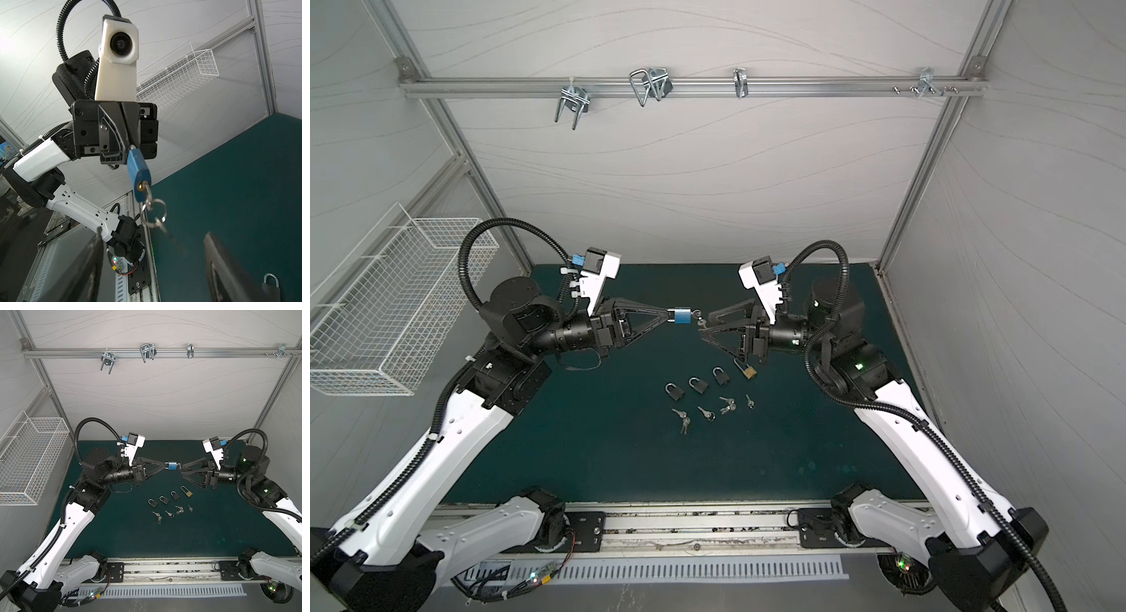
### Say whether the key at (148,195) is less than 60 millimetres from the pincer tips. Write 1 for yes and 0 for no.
1

